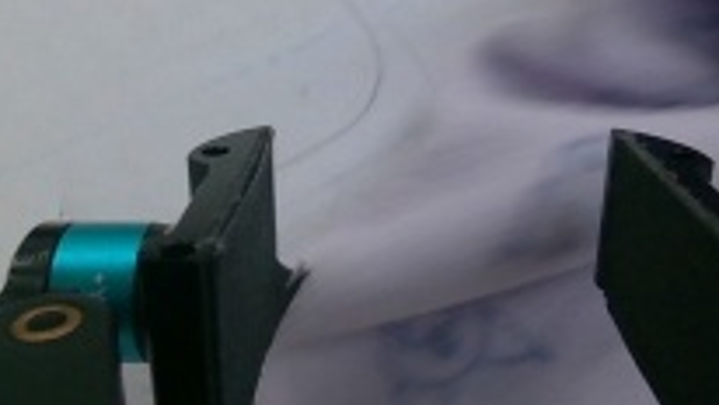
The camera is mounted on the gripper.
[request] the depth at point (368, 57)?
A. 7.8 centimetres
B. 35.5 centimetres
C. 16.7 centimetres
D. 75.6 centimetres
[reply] C. 16.7 centimetres
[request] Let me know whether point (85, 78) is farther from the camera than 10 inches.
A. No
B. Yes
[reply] A. No
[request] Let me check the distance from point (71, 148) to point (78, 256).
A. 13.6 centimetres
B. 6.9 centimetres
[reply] B. 6.9 centimetres
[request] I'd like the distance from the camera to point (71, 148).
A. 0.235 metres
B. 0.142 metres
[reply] B. 0.142 metres
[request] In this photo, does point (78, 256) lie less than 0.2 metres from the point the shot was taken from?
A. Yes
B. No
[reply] A. Yes
